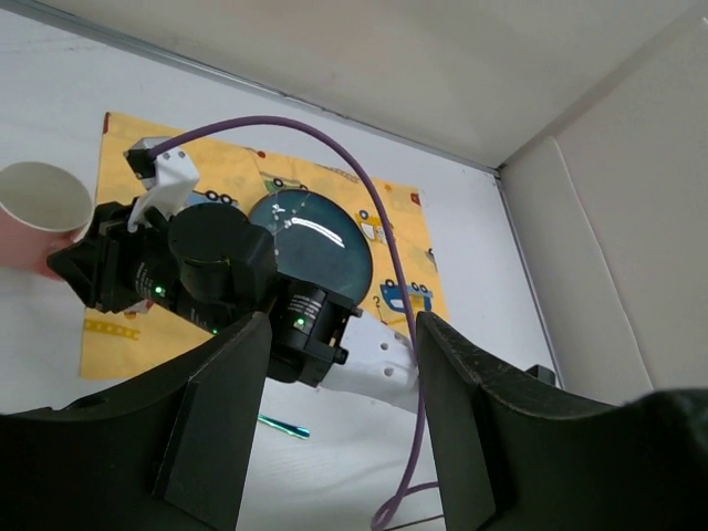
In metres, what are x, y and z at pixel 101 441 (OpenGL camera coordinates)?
(-0.032, -0.021, -0.053)

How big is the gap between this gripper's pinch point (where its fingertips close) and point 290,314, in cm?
20.8

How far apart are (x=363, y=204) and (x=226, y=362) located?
696 mm

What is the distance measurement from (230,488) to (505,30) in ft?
2.849

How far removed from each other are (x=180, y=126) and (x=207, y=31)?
168 millimetres

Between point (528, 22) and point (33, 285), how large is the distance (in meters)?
0.848

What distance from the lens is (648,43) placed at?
2.762 feet

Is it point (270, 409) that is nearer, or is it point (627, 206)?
point (270, 409)

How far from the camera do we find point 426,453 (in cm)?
64.2

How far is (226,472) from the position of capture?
10.1 cm

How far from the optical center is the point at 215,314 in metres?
0.352

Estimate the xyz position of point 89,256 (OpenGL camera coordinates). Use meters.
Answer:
(-0.242, 0.014, -0.387)

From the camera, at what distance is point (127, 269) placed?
0.367 metres

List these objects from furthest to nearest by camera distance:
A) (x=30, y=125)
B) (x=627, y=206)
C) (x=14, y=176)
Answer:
1. (x=627, y=206)
2. (x=30, y=125)
3. (x=14, y=176)

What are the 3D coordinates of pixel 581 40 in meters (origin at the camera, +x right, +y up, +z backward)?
(0.425, 0.439, -0.812)

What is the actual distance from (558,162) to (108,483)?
111.9 cm

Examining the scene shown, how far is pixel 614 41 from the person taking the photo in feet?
2.715

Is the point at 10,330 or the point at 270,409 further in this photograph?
the point at 270,409

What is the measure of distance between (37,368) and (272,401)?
0.255 meters

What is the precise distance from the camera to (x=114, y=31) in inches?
25.56

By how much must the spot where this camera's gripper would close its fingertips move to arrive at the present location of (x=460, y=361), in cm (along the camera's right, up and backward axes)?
(2.9, -0.3, 5.4)

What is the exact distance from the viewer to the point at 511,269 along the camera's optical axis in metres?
0.967

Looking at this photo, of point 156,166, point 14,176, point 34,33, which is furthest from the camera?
point 34,33

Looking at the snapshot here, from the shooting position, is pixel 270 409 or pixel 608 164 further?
pixel 608 164

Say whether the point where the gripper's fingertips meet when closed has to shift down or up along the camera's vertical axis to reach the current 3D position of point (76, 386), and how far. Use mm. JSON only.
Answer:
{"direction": "down", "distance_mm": 102}

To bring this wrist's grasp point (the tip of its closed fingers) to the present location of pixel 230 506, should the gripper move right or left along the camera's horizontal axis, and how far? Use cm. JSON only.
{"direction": "left", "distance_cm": 2.5}

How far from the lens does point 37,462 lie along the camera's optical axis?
0.047m
